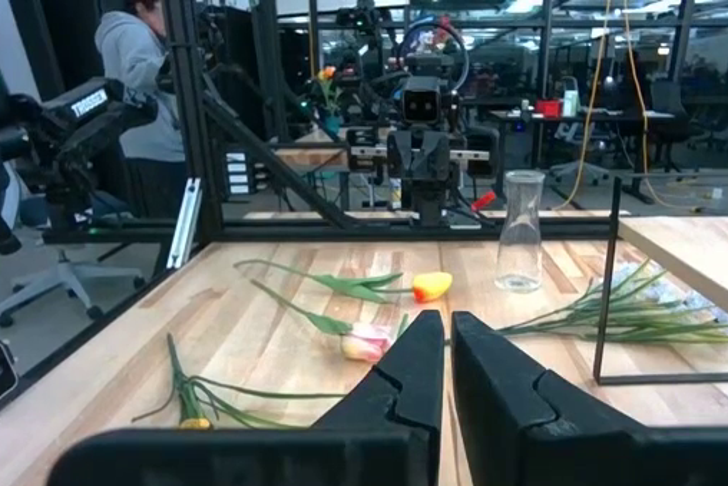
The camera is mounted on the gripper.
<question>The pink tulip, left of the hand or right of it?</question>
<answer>Left</answer>
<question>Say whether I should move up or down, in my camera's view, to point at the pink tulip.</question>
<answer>Down</answer>
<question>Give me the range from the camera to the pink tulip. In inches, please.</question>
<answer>About 17.4 inches</answer>
